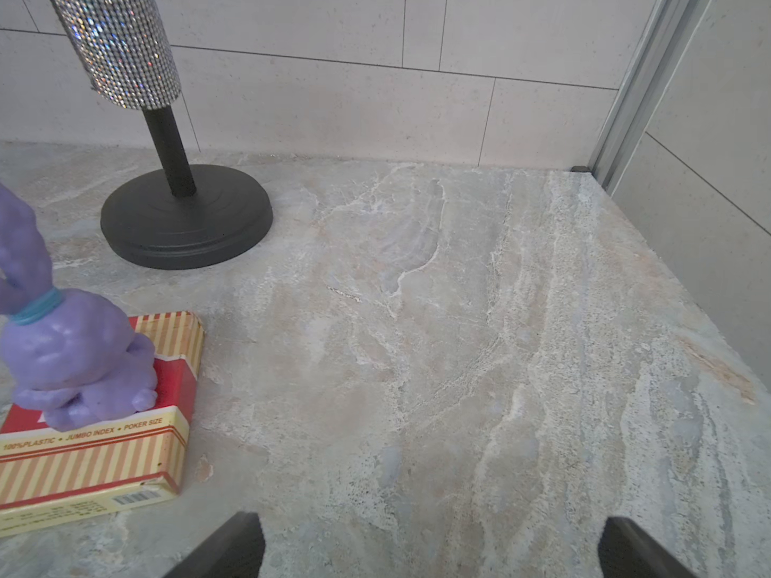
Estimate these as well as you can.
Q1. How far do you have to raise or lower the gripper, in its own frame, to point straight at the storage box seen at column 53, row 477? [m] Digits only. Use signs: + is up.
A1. -0.033

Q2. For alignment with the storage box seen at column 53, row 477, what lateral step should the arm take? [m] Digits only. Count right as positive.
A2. -0.159

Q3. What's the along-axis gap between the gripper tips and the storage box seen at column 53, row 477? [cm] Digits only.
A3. 4.1

